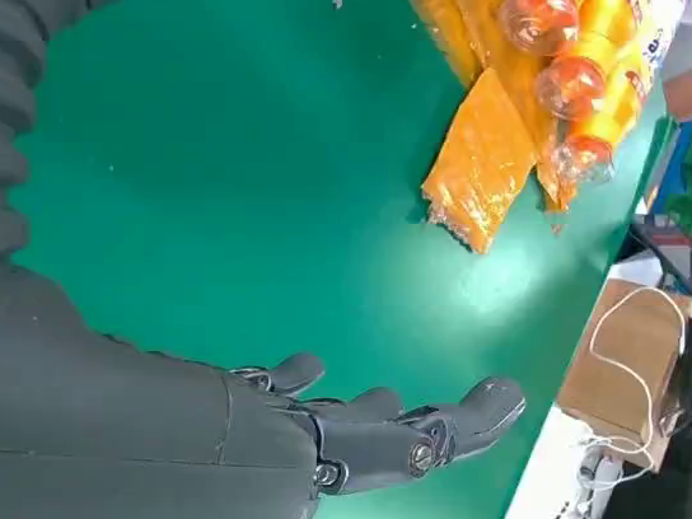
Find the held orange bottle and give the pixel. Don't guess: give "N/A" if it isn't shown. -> N/A
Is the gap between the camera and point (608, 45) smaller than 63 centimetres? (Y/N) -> Y
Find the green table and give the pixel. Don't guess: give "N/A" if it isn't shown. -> (242, 176)
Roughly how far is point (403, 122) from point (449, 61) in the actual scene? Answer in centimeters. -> 7.1 centimetres
